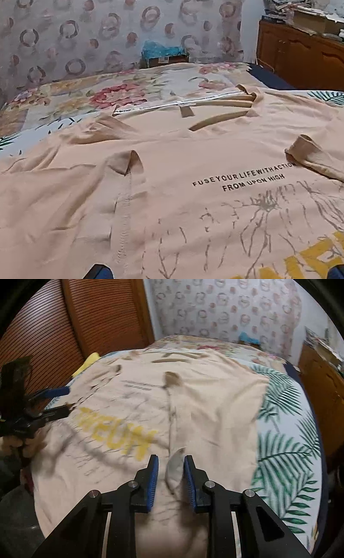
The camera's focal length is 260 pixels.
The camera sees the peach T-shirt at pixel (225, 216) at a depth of 179 mm.
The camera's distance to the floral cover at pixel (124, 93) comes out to 1103 mm.
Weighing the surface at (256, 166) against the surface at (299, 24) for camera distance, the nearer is the surface at (256, 166).
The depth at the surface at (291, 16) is 1655 mm.
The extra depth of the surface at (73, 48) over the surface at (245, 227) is 1617 mm.
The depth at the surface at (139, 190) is 205 mm.
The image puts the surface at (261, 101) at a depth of 340 mm.
